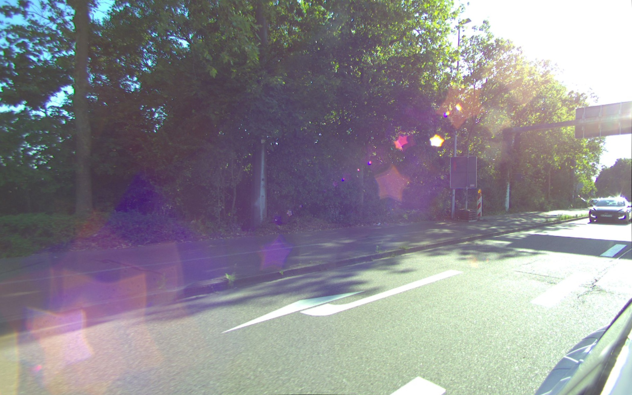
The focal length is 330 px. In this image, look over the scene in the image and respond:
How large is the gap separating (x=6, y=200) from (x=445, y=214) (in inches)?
695

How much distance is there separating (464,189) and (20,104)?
21.2m

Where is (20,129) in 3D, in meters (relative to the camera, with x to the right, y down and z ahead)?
(-5.84, -1.24, 6.55)

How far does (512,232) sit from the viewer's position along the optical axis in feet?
43.1

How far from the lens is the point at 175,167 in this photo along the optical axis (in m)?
10.1

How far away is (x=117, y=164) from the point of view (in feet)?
26.9

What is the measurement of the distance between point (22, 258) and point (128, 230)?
2.03 m

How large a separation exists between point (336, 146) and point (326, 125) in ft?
2.69

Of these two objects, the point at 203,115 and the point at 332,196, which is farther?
the point at 332,196

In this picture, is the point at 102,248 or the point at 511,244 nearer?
the point at 102,248

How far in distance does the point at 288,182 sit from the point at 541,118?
2269 centimetres

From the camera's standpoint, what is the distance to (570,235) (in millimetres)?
12041

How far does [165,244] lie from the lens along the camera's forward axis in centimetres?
788

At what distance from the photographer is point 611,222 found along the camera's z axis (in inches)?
719

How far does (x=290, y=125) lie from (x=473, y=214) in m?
11.9

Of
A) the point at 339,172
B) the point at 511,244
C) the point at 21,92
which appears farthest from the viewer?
the point at 339,172

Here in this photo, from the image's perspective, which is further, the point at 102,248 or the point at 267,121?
the point at 267,121

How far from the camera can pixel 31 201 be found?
26.4 ft

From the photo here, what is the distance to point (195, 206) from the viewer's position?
1164 centimetres

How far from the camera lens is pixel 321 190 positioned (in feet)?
43.5

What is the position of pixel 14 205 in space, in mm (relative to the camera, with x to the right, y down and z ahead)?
(-7946, 316, 8724)

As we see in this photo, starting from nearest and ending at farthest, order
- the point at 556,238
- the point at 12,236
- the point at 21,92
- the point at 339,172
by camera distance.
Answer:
the point at 12,236, the point at 21,92, the point at 556,238, the point at 339,172

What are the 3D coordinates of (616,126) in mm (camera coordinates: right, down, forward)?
(19305, -4128, 20736)
